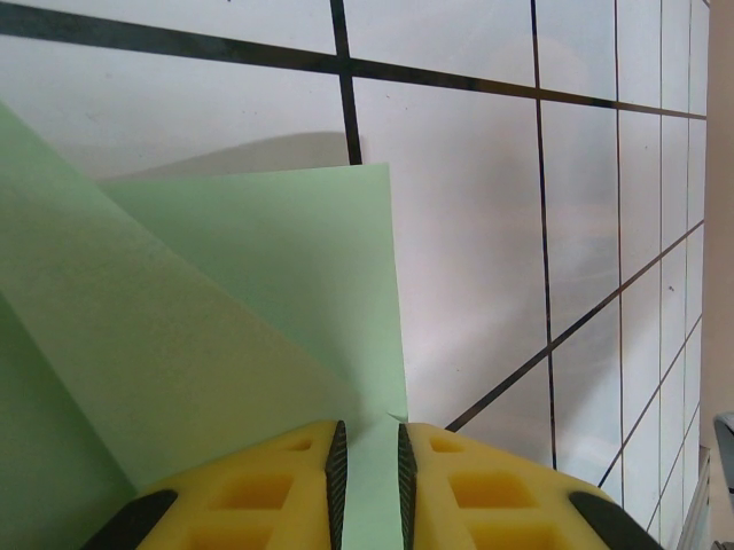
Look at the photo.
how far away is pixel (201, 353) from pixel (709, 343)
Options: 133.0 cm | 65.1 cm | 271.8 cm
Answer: 65.1 cm
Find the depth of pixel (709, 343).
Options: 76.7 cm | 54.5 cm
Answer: 54.5 cm
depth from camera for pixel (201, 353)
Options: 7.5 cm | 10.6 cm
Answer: 7.5 cm
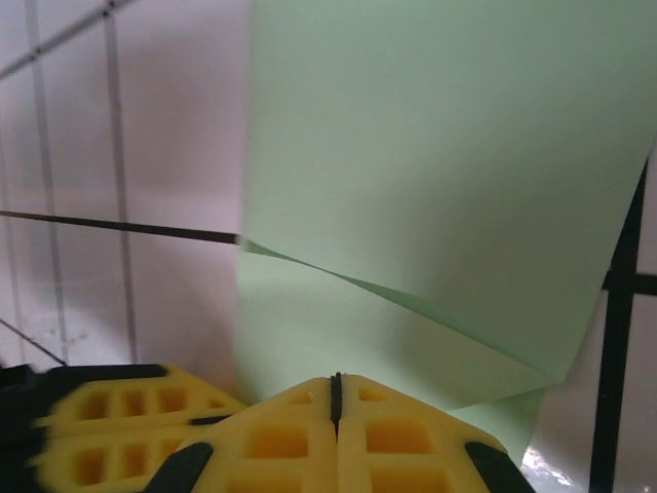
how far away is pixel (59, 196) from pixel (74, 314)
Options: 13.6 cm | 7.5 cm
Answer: 7.5 cm
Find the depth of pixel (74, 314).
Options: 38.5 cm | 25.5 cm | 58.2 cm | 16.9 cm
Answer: 25.5 cm
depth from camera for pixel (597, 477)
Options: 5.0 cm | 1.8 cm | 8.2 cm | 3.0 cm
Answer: 8.2 cm
